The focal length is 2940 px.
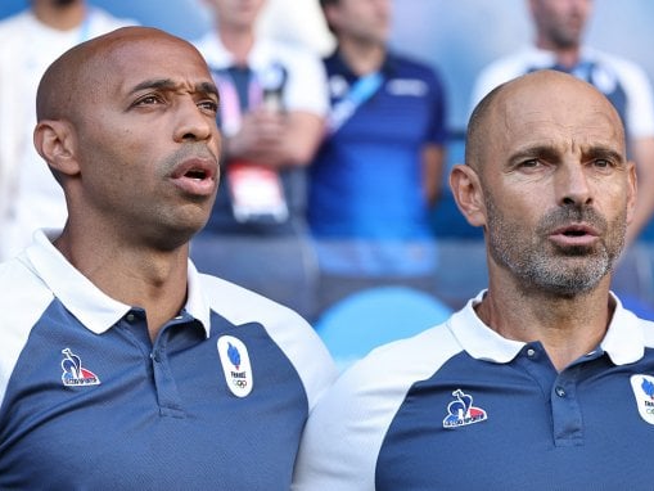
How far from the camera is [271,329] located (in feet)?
20.8

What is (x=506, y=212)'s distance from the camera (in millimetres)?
5927

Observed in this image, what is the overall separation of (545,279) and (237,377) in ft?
2.19

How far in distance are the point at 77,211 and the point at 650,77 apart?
5.68 m

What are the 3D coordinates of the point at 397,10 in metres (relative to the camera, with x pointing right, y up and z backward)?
(0.27, 0.88, -11.06)

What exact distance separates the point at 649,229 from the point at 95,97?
5.32m

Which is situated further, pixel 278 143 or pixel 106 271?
pixel 278 143

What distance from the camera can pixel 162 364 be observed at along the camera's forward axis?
577 cm

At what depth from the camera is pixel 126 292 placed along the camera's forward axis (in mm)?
5976

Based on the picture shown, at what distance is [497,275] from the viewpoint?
19.8ft

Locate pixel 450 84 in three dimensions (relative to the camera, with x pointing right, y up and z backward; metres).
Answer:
(0.46, 0.60, -11.00)

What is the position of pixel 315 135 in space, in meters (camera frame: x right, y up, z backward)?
(-0.04, 0.39, -10.41)

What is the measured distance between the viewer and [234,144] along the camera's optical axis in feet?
33.4

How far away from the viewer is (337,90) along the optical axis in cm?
1055

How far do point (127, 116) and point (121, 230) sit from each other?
0.24 metres

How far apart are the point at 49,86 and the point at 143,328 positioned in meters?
0.67

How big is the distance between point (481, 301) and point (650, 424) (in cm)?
73

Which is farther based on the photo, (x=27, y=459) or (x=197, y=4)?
(x=197, y=4)

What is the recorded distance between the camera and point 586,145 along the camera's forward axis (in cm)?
586

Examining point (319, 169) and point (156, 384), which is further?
point (319, 169)

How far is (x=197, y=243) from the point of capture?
9788 mm
